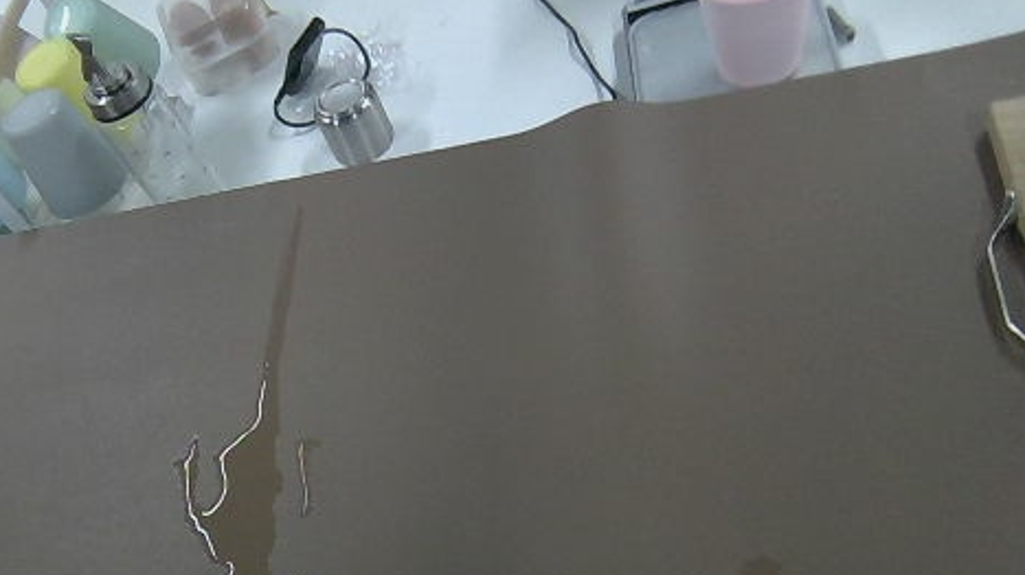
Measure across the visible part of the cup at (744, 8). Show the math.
Actual span ≈ 6.6 cm
Opposite edges: (703, 8), (808, 8)
Span in the image = 808 - 703 = 105 px
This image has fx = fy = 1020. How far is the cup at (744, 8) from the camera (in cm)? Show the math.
Depth = focal length * actual span / span in the image = 1020 * 6.6 / 105 = 64.1 cm
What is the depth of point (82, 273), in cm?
75.7
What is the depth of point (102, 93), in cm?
76.1
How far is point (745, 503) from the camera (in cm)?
48.6
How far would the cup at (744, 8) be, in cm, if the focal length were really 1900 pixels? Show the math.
Depth = focal length * actual span / span in the image = 1900 * 6.6 / 105 = 119.4 cm
